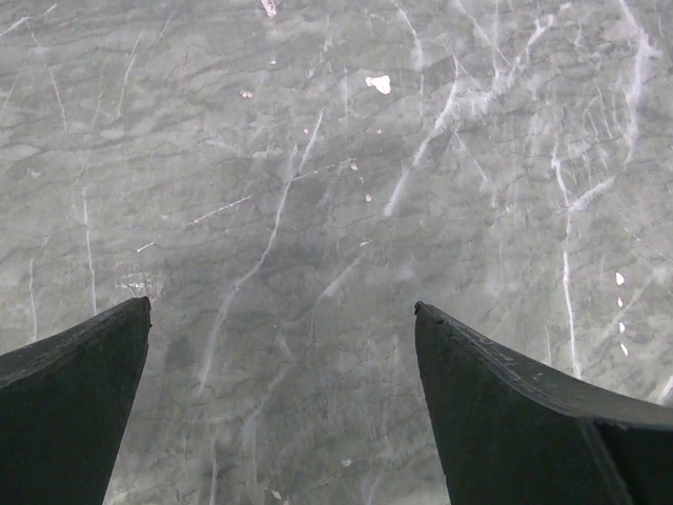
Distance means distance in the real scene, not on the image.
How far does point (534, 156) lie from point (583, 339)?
85mm

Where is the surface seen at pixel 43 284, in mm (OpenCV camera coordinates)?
(-114, 12, 167)

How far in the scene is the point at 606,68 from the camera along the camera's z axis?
24.2 cm

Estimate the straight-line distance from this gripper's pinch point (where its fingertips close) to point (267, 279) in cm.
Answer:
3.4

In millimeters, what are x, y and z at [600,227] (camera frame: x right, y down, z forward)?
(116, -11, 208)

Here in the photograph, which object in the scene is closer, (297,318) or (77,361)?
(77,361)

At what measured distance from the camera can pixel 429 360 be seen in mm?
134

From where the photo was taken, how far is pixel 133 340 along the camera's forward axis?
0.129 metres

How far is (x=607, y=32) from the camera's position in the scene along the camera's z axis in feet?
0.826

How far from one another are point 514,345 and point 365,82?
0.446 feet

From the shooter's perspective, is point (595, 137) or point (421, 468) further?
point (595, 137)

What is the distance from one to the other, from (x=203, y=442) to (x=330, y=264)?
82 mm

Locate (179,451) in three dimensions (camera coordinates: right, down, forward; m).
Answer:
(-0.055, 0.070, 0.154)

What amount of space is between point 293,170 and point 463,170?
0.076 meters

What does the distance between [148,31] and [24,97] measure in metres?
0.066

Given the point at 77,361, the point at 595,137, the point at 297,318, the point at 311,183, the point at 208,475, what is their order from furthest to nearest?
the point at 595,137 → the point at 311,183 → the point at 297,318 → the point at 208,475 → the point at 77,361

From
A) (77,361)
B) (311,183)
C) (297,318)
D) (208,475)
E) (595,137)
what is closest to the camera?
(77,361)

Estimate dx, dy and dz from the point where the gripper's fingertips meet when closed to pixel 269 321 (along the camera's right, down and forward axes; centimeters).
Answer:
(-0.8, 0.8, 2.6)

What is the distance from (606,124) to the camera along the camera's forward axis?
229 millimetres

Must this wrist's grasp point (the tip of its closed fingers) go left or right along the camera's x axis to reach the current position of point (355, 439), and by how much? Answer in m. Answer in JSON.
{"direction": "right", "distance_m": 0.025}

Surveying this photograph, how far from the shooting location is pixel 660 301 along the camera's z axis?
200 mm

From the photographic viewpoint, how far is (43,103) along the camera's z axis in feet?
0.635

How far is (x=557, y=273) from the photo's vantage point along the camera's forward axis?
0.648ft

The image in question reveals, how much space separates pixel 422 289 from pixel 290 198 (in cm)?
6.7

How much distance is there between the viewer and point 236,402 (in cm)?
16.2

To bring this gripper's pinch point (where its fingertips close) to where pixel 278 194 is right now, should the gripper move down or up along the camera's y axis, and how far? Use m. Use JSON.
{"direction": "up", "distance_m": 0.043}

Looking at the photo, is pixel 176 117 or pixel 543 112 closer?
pixel 176 117
